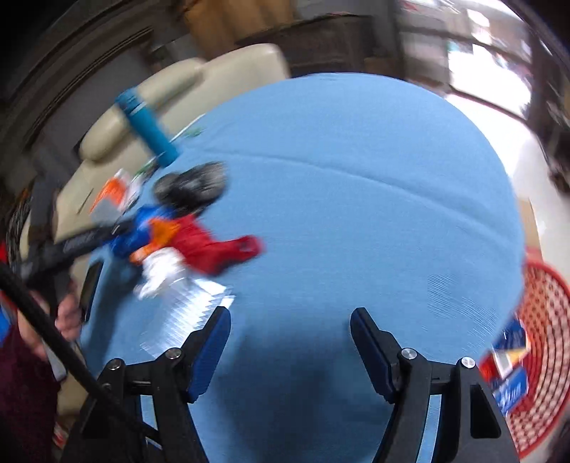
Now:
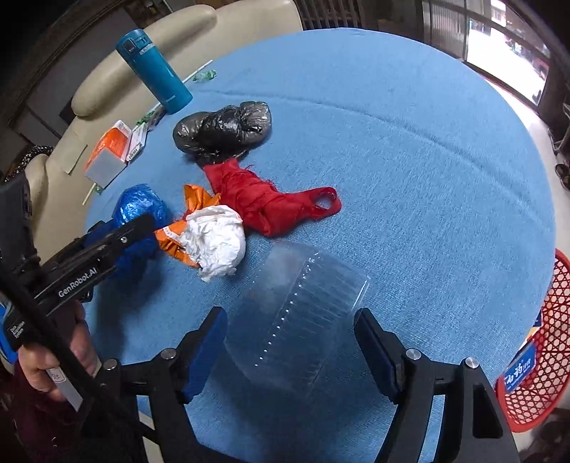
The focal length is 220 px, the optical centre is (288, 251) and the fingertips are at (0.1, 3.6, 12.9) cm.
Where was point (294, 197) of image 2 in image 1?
[220, 244]
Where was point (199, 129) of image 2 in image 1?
[171, 188]
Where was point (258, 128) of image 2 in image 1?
[211, 187]
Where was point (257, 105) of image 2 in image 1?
[213, 166]
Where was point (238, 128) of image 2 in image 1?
[195, 188]
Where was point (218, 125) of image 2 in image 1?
[182, 185]
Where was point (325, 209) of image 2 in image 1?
[248, 253]
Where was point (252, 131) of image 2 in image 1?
[206, 190]
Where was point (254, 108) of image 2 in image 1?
[211, 169]
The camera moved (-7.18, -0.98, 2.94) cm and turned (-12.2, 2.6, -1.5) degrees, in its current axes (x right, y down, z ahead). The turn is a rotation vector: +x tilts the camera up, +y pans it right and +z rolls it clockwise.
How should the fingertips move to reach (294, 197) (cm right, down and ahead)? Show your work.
Match in image 1: (220, 244)
Lens distortion: small
Corrected for the turn = (220, 244) rotated by (12.2, -2.6, 1.5) degrees = (207, 194)
Parallax in x = 207 − 294 = -87 px
Pixels from centre = 207 − 288 = -81 px
Depth = (focal length × move right − pixels from centre × move ahead) ÷ parallax = (220 × (-7.18) − (-81) × 2.94) ÷ (-87) = (-1579.6 − (-238.14)) ÷ (-87) = -1341.46 ÷ (-87) = 15.4 cm
Right of the camera = (x − centre x) × depth ÷ focal length = (294 − 288) × 15.4 ÷ 220 = 0.4 cm
Down from the camera = (y − centre y) × depth ÷ focal length = (197 − 251) × 15.4 ÷ 220 = -3.8 cm
Offset = (right, down, depth) − fingertips = (0.4, -3.8, 15.4) − (0.1, 3.6, 12.9) = (0.3, -7.4, 2.5) cm
Would the fingertips close on that exact spot? no
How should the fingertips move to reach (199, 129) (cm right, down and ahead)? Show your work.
Match in image 1: (171, 188)
Lens distortion: too large to triangulate
Estimated depth ≈ 20.1 cm
Right of the camera ≈ -9.8 cm
Down from the camera ≈ -13.4 cm
Offset = (right, down, depth) − fingertips = (-9.8, -13.4, 20.1) − (0.1, 3.6, 12.9) = (-9.9, -17.0, 7.2) cm
Would the fingertips close on that exact spot? no
